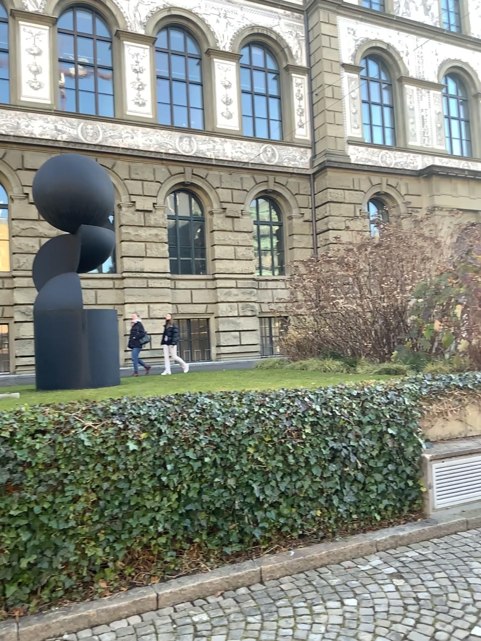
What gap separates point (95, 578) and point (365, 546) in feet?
6.51

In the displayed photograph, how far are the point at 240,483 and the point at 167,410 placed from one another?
76 centimetres

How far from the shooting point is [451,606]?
3193 mm

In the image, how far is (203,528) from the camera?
3799 mm

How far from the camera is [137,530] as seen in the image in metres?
3.59

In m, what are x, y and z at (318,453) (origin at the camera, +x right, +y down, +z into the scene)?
(0.64, 1.13, 4.30)

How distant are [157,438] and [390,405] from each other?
212 cm

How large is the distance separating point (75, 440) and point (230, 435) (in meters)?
1.14

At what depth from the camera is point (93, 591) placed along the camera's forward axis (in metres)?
3.43

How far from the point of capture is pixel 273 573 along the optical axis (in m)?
3.63

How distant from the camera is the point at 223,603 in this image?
10.8 ft

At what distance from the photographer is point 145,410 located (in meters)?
3.85

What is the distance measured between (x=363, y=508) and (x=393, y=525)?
280 millimetres

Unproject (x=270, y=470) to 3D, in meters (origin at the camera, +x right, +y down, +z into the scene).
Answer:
(0.24, 1.21, 4.10)

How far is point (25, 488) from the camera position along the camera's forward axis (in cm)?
333

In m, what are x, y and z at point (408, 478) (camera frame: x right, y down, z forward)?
(1.47, 1.43, 4.62)

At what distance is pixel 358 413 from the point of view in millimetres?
4586
